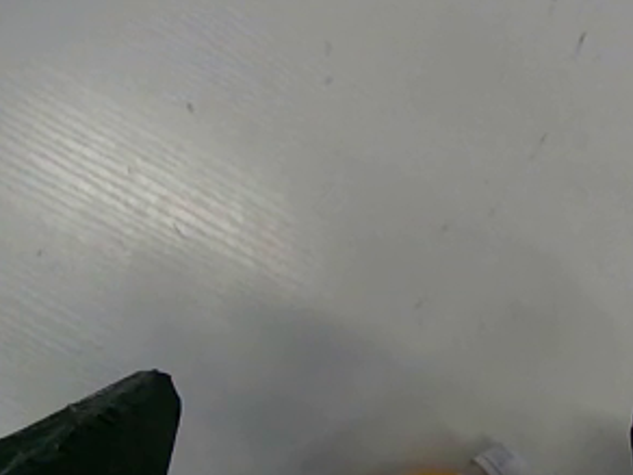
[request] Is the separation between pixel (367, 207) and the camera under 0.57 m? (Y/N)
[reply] Y
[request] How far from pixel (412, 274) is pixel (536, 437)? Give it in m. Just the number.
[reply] 0.106
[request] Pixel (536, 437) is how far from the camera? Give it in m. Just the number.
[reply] 0.420
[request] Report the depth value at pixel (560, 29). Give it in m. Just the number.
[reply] 0.427
